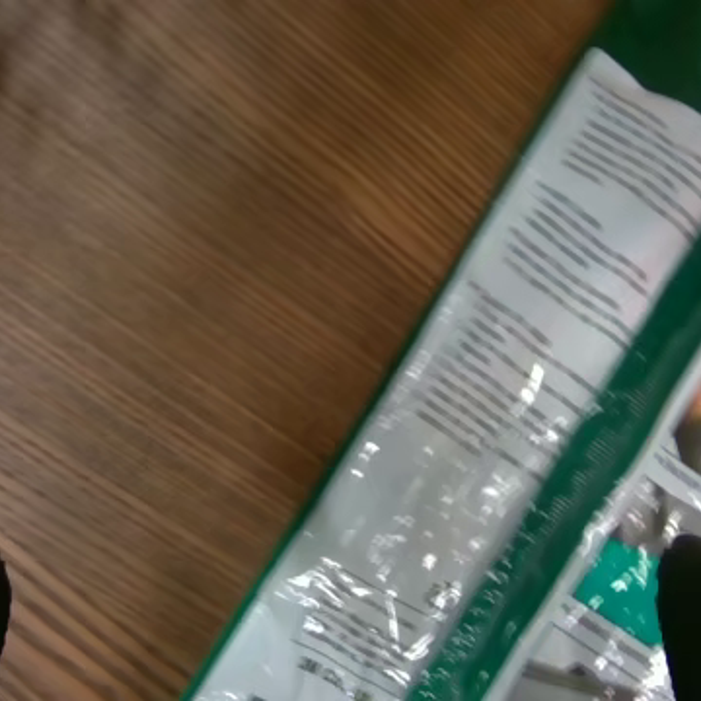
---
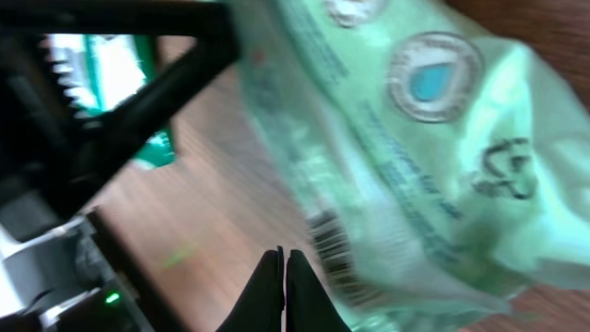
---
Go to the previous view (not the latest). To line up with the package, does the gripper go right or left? right
